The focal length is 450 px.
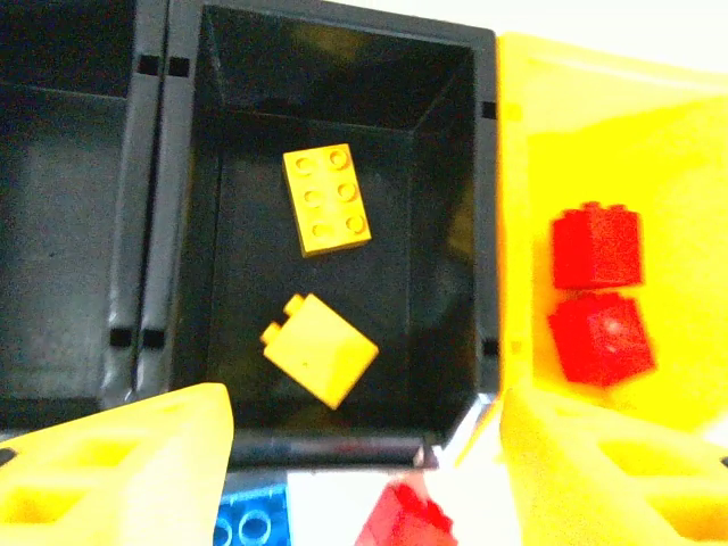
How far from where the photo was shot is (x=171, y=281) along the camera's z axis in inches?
5.50

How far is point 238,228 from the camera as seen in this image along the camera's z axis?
0.22 m

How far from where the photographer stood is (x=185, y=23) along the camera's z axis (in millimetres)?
151

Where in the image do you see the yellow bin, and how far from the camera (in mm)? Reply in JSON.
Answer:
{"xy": [660, 148], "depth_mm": 229}

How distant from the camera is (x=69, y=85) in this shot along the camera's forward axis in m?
0.21

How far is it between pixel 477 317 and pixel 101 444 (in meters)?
0.12

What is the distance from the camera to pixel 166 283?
13.9 centimetres

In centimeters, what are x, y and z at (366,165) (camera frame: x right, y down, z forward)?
(0.2, -5.7, 23.9)

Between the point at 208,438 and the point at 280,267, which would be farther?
the point at 280,267

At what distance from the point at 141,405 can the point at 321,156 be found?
157mm

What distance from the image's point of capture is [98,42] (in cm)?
17.7

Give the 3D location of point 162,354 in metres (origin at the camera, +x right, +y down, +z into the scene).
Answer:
(-0.062, 0.026, 0.137)

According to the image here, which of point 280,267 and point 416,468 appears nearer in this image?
point 416,468

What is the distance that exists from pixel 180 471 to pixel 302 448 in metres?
0.12

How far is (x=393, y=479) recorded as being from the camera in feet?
0.74

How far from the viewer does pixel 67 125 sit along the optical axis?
0.695ft

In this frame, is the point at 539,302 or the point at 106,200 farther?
the point at 539,302

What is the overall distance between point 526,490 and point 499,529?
18.2cm
